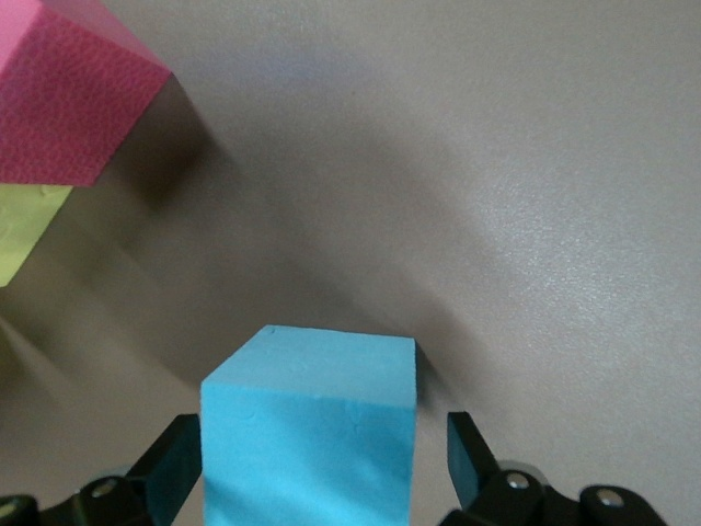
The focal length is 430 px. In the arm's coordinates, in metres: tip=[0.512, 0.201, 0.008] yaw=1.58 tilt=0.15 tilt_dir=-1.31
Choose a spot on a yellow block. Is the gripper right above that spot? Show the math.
Yellow block: pixel (30, 207)
Spot straight below the gripper: (325, 419)
Offset right in the image ≈ -0.116 m
Offset up in the image ≈ 0.083 m
Image right, in the arm's axes = (cos(yaw), sin(yaw)) = (cos(1.58), sin(1.58)) = (-0.009, 1.000)
Image up, in the arm's axes = (-sin(yaw), cos(yaw)) = (-1.000, -0.009)
Move = offset right * image right + offset up * image up = -0.116 * (-0.009, 1.000) + 0.083 * (-1.000, -0.009) = (-0.082, -0.117) m
Goal = tip + move = (0.512, 0.201) + (-0.082, -0.117) = (0.430, 0.084) m
Distance to move = sqrt((-0.082)^2 + (-0.117)^2) = 0.143 m
Lined up (within 0.02 m)? 0.143 >= 0.02, so no
